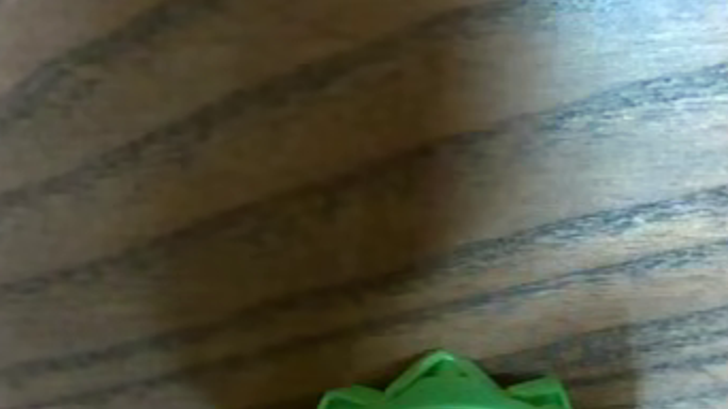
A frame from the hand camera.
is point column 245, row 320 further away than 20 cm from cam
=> no
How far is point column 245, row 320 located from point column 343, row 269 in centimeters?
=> approximately 1.6 cm
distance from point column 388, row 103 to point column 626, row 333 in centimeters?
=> approximately 4.7 cm
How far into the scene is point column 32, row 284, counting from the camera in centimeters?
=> approximately 10.1 cm
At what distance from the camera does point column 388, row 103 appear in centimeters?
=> approximately 8.9 cm
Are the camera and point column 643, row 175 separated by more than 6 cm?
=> yes
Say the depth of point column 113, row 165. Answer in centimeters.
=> approximately 9.5 cm
